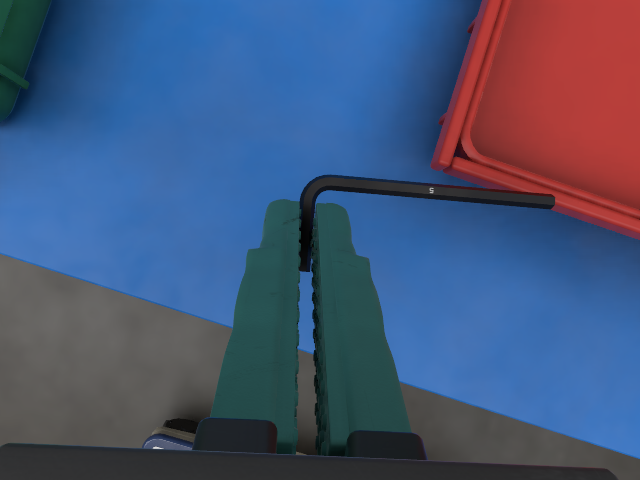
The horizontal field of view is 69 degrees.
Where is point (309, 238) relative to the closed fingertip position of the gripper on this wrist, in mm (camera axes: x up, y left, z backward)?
(-6, -1, 0)

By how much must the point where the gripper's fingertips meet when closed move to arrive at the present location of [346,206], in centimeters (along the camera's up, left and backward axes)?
(1.1, -1.8, -7.0)

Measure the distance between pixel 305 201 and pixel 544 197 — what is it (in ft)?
0.29

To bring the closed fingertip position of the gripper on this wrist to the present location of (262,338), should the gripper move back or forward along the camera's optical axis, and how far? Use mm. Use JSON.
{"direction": "back", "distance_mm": 73}

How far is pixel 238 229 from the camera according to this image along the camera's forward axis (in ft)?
0.77

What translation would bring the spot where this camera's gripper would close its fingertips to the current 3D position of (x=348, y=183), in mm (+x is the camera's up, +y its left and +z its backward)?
(14, -15, -1)

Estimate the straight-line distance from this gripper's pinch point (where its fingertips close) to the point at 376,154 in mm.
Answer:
88

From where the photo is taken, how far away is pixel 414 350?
239mm

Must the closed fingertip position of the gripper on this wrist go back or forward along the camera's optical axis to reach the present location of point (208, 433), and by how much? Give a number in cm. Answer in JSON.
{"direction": "back", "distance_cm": 9.7}

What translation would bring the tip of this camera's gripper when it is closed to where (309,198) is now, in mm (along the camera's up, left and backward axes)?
(9, -1, 0)

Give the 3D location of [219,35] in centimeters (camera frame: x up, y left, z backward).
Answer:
(10.3, 5.0, -23.5)

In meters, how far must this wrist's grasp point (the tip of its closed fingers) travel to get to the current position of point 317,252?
0.03

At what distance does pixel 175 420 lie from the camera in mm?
953

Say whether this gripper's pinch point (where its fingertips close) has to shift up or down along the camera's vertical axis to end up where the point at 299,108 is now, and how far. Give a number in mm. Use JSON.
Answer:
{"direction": "up", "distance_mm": 61}

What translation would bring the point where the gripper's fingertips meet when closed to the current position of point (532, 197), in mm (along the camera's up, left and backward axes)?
(10, -84, -6)

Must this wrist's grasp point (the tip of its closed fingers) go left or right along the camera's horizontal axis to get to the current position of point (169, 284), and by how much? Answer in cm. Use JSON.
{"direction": "left", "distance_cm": 6.9}

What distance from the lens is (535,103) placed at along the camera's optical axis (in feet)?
0.80

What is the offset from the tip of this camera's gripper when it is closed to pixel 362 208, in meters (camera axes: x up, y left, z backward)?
(0.010, -0.027, -0.070)
